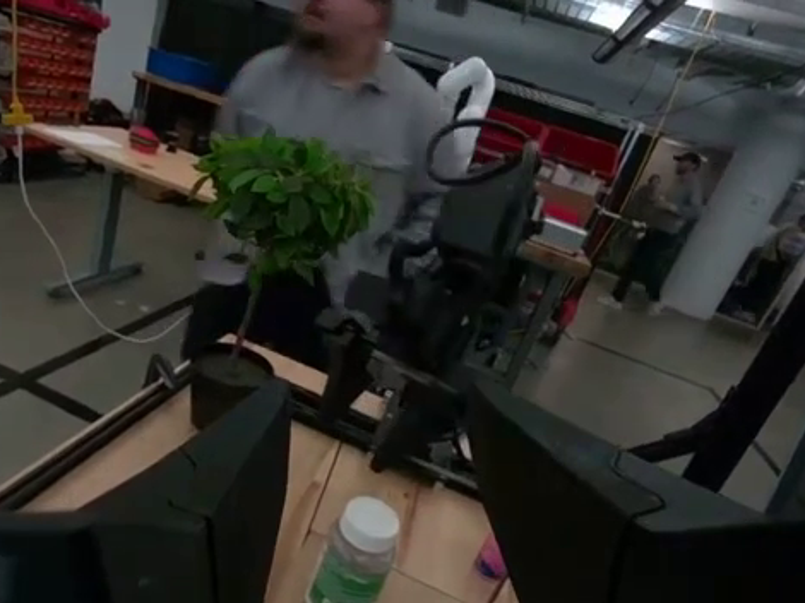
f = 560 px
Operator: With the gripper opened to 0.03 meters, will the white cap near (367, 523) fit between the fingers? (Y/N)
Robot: N
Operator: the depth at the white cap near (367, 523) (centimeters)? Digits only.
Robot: 47.0
